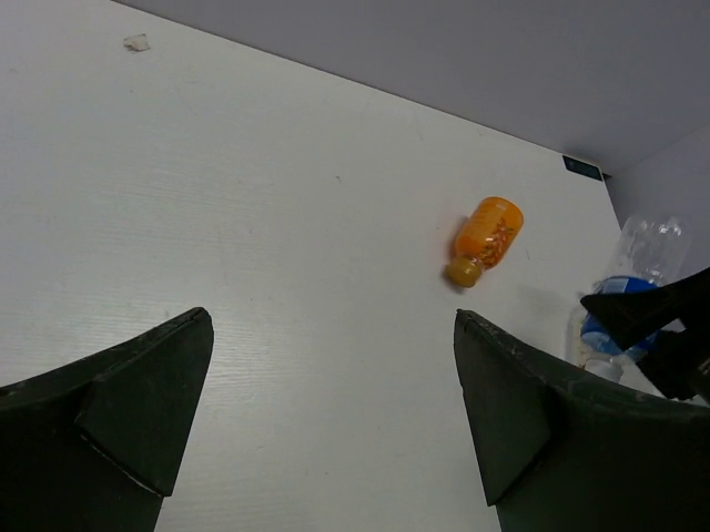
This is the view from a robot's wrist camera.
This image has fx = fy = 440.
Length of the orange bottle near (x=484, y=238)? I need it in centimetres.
Somewhere around 12.6 centimetres.
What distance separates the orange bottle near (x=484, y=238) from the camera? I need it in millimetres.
Approximately 532 millimetres.
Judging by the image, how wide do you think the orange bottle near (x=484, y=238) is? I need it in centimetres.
The orange bottle near (x=484, y=238): about 6.1 centimetres.
